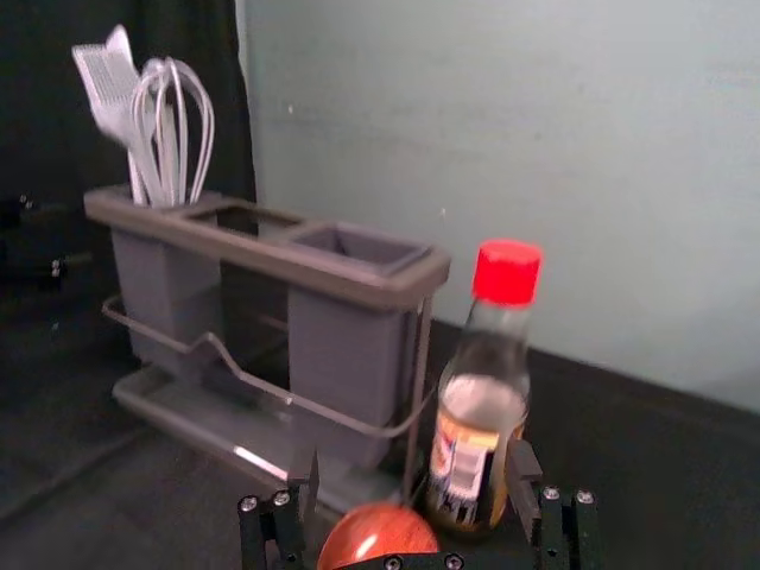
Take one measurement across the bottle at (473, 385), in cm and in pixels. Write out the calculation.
Actual span ≈ 4.6 cm
Opposite edges: (439, 382), (529, 392)
Span in pixels = √((529 − 439)² + (392 − 382)²) = 91 px
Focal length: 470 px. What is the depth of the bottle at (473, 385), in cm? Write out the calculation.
Distance from the camera = focal length × actual span ÷ span in pixels = 470 × 4.6 ÷ 91 = 23.8 cm
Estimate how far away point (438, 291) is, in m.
0.859
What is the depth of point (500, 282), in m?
0.211
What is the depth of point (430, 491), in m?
0.268
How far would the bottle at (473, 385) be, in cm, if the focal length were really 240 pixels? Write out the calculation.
Distance from the camera = focal length × actual span ÷ span in pixels = 240 × 4.6 ÷ 91 = 12.1 cm
